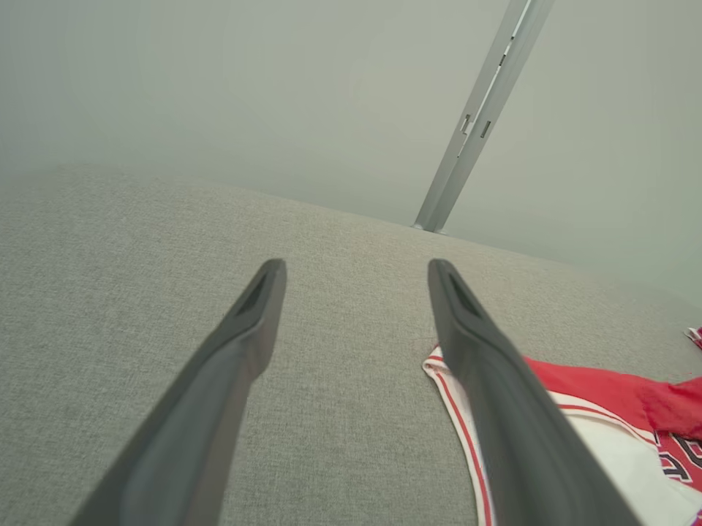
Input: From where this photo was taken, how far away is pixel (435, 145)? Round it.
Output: Maybe 73 cm.
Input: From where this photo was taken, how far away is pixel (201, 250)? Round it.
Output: Maybe 33 cm.
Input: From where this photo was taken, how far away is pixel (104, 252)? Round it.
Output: Maybe 29 cm.
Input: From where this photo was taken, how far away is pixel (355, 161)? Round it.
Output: Maybe 74 cm.
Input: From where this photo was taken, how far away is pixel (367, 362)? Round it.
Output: Maybe 27 cm.
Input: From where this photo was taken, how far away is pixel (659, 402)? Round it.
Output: Maybe 31 cm.
